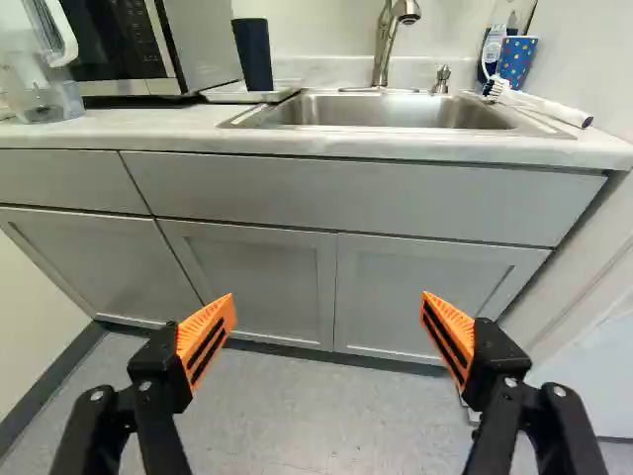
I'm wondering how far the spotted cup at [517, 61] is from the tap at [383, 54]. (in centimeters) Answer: 38.7 cm
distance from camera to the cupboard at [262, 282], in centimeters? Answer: 69.8 cm
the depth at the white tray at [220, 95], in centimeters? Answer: 61.9 cm
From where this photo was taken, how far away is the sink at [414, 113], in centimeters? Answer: 74.8 cm
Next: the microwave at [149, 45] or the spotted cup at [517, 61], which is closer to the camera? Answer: the microwave
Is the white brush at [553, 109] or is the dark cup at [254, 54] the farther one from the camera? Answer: the dark cup
